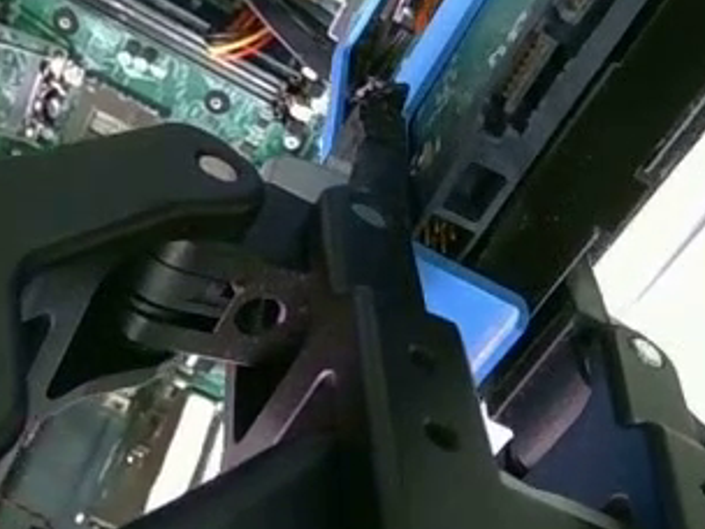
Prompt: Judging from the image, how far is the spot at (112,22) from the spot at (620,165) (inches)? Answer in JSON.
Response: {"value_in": 13.2}

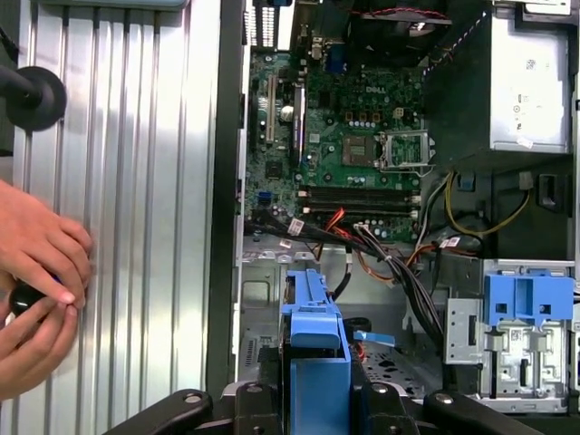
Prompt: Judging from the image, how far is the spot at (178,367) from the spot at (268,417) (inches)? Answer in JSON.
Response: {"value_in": 17.1}

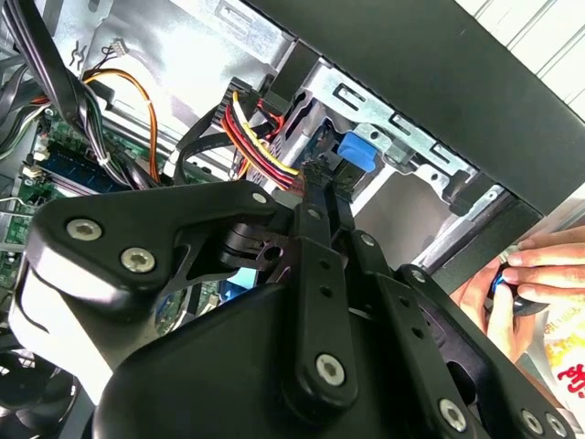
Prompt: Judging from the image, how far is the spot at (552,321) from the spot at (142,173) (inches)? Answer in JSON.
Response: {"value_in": 27.6}

